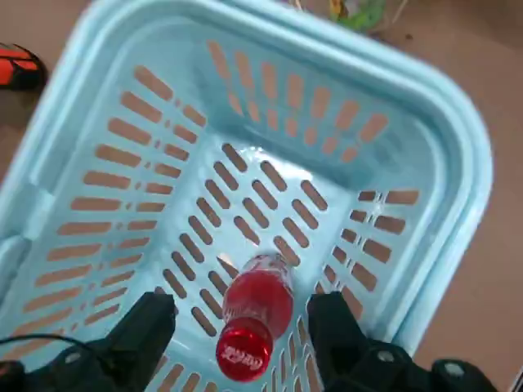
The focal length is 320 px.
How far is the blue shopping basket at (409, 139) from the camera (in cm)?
16.7
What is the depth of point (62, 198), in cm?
19.3
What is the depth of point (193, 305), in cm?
34.4
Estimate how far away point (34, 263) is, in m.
0.20
